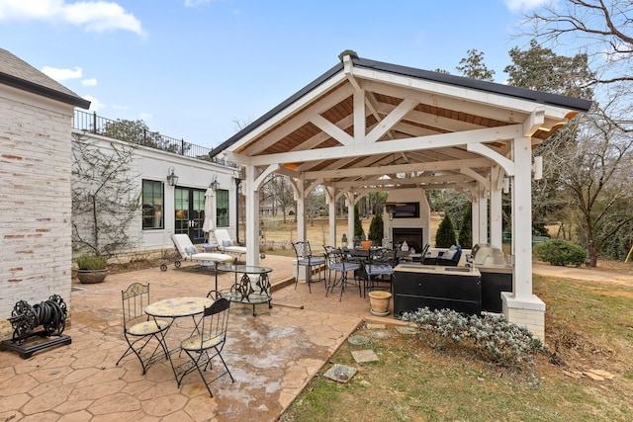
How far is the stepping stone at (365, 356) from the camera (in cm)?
366.4
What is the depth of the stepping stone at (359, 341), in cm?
410.2
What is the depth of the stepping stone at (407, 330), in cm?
446.9
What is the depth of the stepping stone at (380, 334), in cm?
432.0
